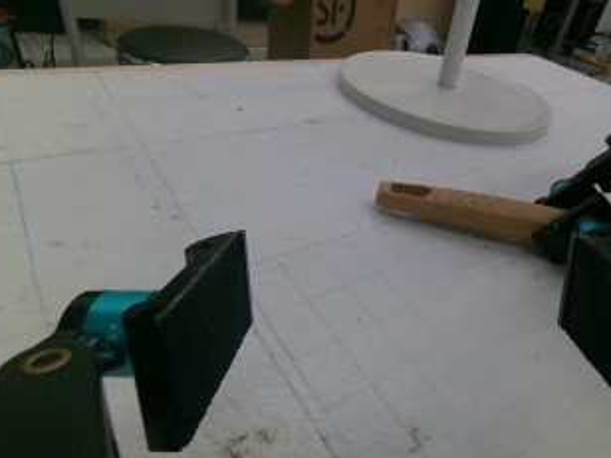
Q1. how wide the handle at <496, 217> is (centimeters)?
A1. 2.2 centimeters

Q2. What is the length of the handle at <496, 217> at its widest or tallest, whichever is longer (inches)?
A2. 3.7 inches

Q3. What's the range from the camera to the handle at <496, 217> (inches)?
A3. 9.6 inches

